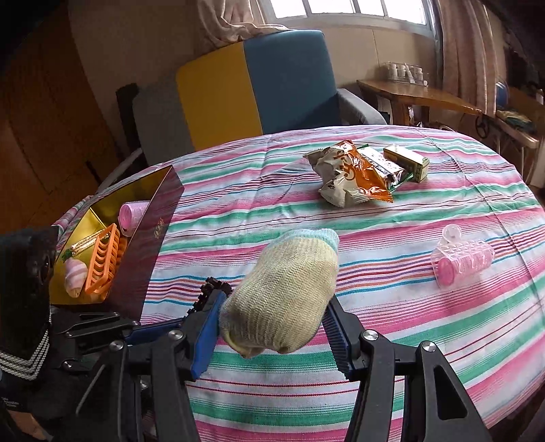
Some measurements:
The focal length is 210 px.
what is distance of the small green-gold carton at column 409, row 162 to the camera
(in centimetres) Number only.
23.7
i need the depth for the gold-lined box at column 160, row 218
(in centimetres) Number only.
27.4
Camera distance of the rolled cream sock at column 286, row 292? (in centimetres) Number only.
8.6
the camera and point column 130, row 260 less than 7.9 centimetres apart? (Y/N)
N
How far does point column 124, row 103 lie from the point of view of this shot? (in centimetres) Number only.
89.1
